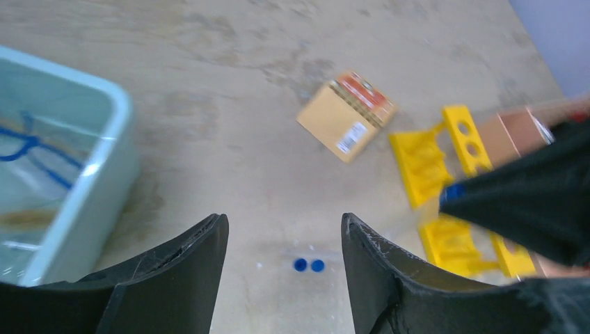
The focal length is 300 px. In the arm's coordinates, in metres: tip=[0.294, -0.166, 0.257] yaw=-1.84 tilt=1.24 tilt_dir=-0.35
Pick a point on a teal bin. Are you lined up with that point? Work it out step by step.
Teal bin: at (68, 152)
Where the gripper would land if lowered straight down: (247, 265)
Gap right in the picture ≈ -0.223 m
Gap up in the picture ≈ 0.122 m
Picture right, in the arm's axes = (cos(yaw), sin(yaw)) = (cos(-1.84), sin(-1.84)) = (-0.266, -0.964)
Picture up, in the arm's axes = (-sin(yaw), cos(yaw)) = (0.964, -0.266)
Move = gap right × picture right + gap up × picture up = -0.223 × (-0.266, -0.964) + 0.122 × (0.964, -0.266) = (0.177, 0.183) m
New position = tip + move = (0.294, -0.166) + (0.177, 0.183) = (0.471, 0.017) m
Length of the move = √(0.177² + 0.183²) = 0.255 m
Lined up (within 0.02 m)? 0.255 ≥ 0.02, so no
